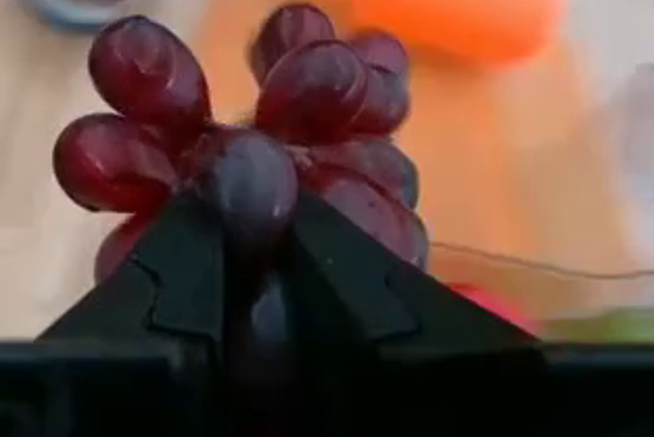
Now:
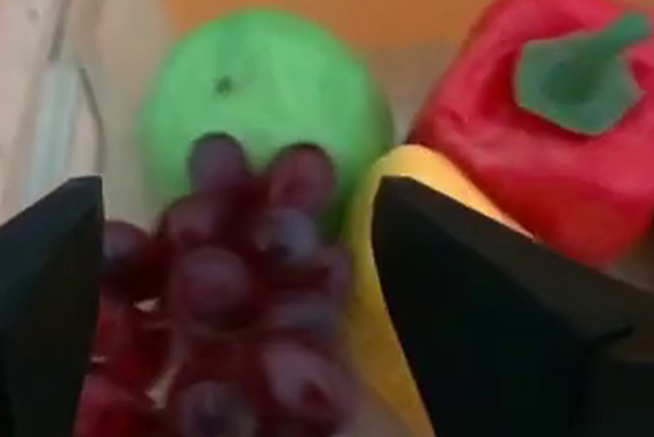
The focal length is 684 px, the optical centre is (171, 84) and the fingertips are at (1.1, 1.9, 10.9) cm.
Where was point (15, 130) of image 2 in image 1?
[58, 288]
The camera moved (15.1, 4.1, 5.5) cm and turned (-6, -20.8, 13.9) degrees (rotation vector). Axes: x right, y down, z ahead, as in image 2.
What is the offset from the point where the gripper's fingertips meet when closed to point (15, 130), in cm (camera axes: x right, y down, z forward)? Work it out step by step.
Same point in image 1: (58, 288)
Lens distortion: small
Corrected for the turn = (58, 288) rotated by (6, 20.8, -13.9) degrees = (350, 206)
Disparity in x = 350 − 15 = 335 px
Pixels from centre = 350 − 171 = 179 px
Depth = (focal length × move right − pixels from centre × move ahead) / disparity = (684 × 15.1 − 179 × 5.5) / 335 = (10328.4 − 984.5) / 335 = 9343.9 / 335 = 27.9 cm
Right of the camera = (x − centre x) × depth / focal length = (15 − 171) × 27.9 / 684 = -6.4 cm
Down from the camera = (y − centre y) × depth / focal length = (130 − 84) × 27.9 / 684 = 1.9 cm
From the fingertips = (right, down, depth) − fingertips = (-6.4, 1.9, 27.9) − (1.1, 1.9, 10.9) = (-7.5, 0.0, 17.0) cm
Between the fingers? no
